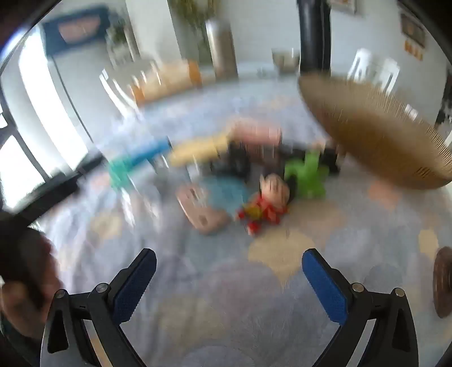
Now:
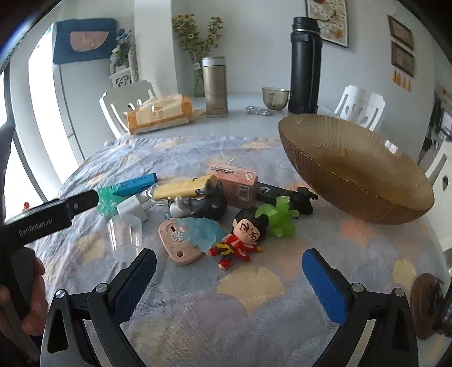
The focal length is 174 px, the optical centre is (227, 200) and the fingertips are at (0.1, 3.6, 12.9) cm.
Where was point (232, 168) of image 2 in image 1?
[253, 126]
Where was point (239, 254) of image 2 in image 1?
[269, 216]
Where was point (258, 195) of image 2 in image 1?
[282, 154]
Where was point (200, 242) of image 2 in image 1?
[225, 205]
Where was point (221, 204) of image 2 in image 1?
[244, 164]
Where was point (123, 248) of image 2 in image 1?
[141, 223]
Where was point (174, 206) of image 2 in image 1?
[194, 171]
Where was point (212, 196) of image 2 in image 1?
[235, 157]
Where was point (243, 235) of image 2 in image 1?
[272, 195]
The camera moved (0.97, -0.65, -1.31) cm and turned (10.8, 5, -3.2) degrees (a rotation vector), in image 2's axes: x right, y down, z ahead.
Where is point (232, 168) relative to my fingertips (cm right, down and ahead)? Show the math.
In image 1: (253, 126)
Lens distortion: small
Without the rotation = (253, 126) rotated by (-10.8, -5, 3.2) degrees = (239, 164)
Shift in x = 239 − 232 = 7 px, too small to triangulate
Estimated depth ≈ 18.5 cm
Right of the camera = (x − centre x) × depth / focal length = (232 − 227) × 18.5 / 174 = 0.5 cm
Down from the camera = (y − centre y) × depth / focal length = (168 − 200) × 18.5 / 174 = -3.4 cm
Offset = (right, down, depth) − fingertips = (0.5, -3.4, 18.5) − (0.1, 3.6, 12.9) = (0.4, -7.0, 5.6) cm
Is that point where the fingertips would close? no
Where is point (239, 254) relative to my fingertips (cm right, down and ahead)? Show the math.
In image 1: (269, 216)
Lens distortion: small
Without the rotation = (269, 216) rotated by (-10.8, -5, 3.2) degrees = (253, 251)
Shift in x = 253 − 239 = 14 px
Pixels from centre = 253 − 227 = 26 px
Depth = (focal length × move right − pixels from centre × move ahead) / shift = (174 × 0.97 − 26 × (-1.31)) / 14 = (168.78 − (-34.06)) / 14 = 202.84 / 14 = 14.5 cm
Right of the camera ≈ 1.0 cm
Down from the camera ≈ 4.7 cm
Offset = (right, down, depth) − fingertips = (1.0, 4.7, 14.5) − (0.1, 3.6, 12.9) = (0.9, 1.1, 1.6) cm
Is that point where the fingertips would close? maybe
